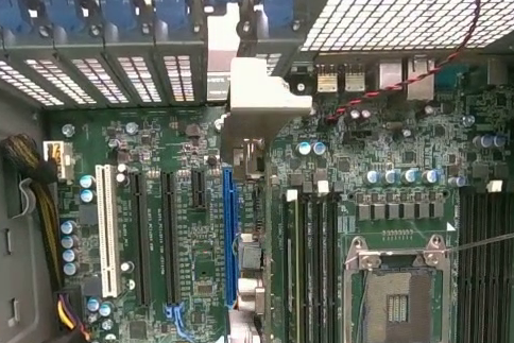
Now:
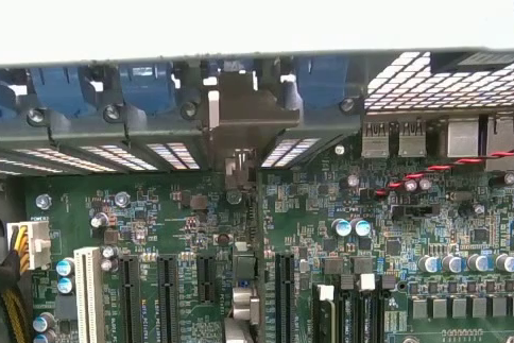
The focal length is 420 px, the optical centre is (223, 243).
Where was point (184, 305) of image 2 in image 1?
[181, 212]
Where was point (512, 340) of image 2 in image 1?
[435, 238]
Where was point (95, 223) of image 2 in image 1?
[110, 146]
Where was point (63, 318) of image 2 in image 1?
[84, 223]
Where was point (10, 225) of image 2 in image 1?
[45, 143]
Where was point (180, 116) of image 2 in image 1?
[189, 31]
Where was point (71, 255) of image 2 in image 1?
[92, 171]
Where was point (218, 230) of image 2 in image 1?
[207, 153]
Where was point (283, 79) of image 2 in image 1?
[255, 8]
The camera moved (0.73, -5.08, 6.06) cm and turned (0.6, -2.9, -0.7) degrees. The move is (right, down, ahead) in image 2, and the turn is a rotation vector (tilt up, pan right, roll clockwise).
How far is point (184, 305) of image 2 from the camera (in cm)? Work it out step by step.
In image 1: (181, 212)
Lens distortion: small
Without the rotation = (181, 212) rotated by (-0.6, 2.9, 0.7) degrees = (203, 216)
Parallax in y = 216 - 305 = -89 px
Pixels from centre = 216 - 243 = -27 px
Depth = (focal length * move down - pixels from centre * move ahead) / parallax = (420 * (-5.08) - (-27) * 6.06) / (-89) = (-2133.6 - (-163.62)) / (-89) = -1969.98 / (-89) = 22.1 cm
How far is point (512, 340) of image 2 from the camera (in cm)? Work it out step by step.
In image 1: (435, 238)
Lens distortion: small
Without the rotation = (435, 238) rotated by (-0.6, 2.9, 0.7) degrees = (462, 245)
Parallax in y = 245 - 340 = -95 px
Pixels from centre = 245 - 243 = 2 px
Depth = (focal length * move down - pixels from centre * move ahead) / parallax = (420 * (-5.08) - 2 * 6.06) / (-95) = (-2133.6 - 12.12) / (-95) = -2145.72 / (-95) = 22.6 cm
